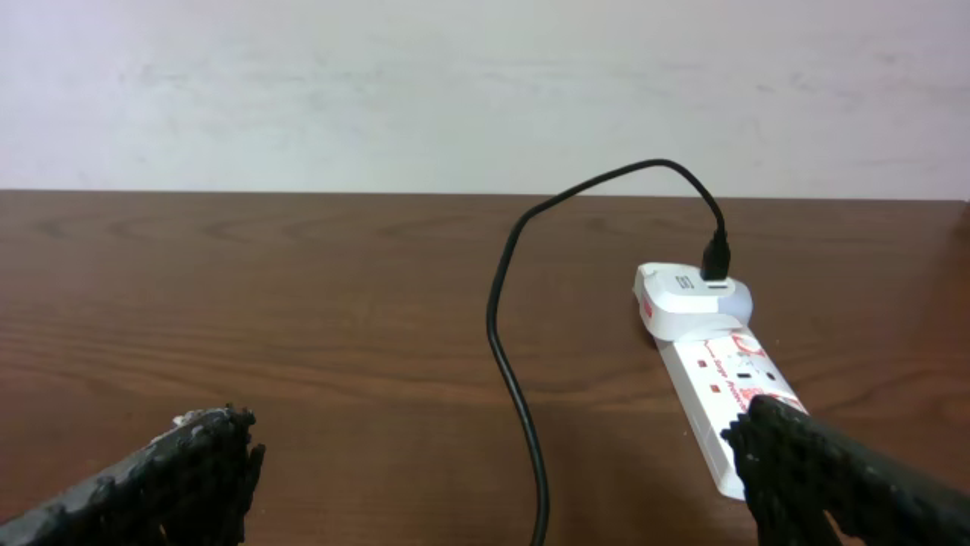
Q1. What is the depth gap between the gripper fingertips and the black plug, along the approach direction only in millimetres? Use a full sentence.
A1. Counting only the direction the gripper points, the black plug is ahead of the jaw tips by 240 mm.

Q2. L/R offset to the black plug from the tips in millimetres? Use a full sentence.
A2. For the fingers to line up with the black plug, the hand should shift 161 mm right.

